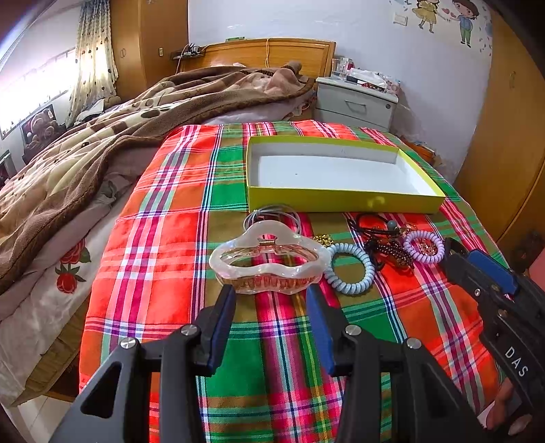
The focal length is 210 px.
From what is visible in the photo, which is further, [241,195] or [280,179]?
[280,179]

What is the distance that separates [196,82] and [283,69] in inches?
23.20

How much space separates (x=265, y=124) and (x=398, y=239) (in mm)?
368

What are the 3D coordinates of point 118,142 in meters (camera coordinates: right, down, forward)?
(-0.364, -0.197, 0.379)

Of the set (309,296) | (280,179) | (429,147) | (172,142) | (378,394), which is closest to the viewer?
(378,394)

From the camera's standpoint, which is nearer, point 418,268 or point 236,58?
point 418,268

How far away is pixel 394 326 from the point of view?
13.8 cm

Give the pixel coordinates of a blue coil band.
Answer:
(352, 269)

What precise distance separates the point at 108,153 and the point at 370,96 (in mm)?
1010

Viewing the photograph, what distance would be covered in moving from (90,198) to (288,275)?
458 millimetres

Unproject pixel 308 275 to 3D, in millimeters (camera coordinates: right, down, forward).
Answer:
(25, 38, 142)

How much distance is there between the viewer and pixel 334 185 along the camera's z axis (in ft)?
0.897

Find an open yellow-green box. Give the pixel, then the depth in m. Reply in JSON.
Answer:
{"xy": [341, 201], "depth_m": 0.224}

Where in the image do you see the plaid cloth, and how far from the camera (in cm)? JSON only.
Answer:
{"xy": [170, 273], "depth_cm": 16.9}

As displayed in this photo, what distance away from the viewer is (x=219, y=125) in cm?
43.1

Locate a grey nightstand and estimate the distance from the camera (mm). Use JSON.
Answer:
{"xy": [355, 101], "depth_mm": 823}

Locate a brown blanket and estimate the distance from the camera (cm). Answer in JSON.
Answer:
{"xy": [101, 143], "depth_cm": 49.3}

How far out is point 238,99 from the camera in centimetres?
64.2

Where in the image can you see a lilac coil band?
(424, 246)

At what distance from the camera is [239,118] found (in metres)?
0.614

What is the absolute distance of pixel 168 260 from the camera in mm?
179

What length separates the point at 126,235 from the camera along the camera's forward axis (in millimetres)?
197

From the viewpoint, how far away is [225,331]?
0.085 meters
